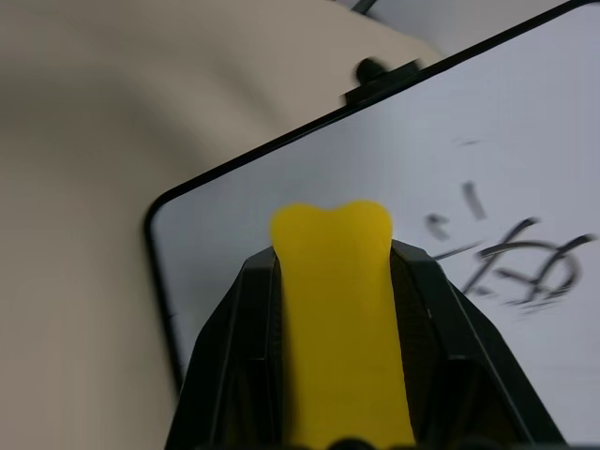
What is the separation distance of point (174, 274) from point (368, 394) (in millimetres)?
75

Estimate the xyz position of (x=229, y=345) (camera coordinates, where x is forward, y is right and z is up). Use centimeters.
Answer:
(6.5, -1.2, -2.1)

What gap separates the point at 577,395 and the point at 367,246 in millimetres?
61

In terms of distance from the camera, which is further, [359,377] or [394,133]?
[394,133]

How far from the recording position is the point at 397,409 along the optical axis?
0.256 ft

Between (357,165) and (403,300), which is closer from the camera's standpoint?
(403,300)

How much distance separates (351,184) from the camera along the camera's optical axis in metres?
0.12

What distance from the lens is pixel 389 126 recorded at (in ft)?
0.43

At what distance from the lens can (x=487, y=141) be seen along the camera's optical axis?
12.1 centimetres

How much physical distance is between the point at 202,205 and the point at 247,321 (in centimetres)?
7.4

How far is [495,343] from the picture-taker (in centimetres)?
6.4

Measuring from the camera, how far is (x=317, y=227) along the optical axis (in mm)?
92

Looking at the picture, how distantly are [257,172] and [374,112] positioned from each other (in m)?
0.05

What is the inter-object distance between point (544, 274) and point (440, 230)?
0.097 feet

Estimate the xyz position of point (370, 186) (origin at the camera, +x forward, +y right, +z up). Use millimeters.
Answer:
(123, 25, 13)

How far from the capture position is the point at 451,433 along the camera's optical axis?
6.6cm

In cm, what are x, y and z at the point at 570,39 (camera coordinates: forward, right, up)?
(13.0, 9.8, 6.6)

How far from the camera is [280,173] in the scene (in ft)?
0.44

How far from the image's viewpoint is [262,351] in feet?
0.21

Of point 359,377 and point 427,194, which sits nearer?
point 359,377
